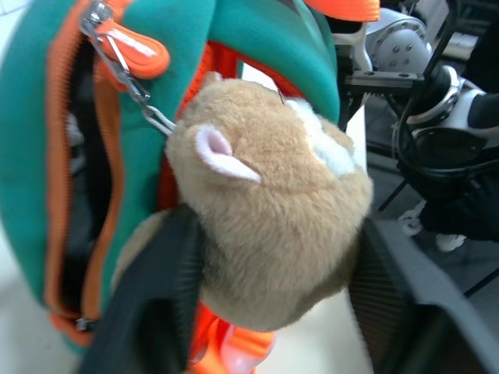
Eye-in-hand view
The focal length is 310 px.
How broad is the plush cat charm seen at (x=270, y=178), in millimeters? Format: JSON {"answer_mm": 48}
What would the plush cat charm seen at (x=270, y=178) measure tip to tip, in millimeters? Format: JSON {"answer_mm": 70}
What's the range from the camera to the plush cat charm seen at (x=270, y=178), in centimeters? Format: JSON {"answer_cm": 7.5}
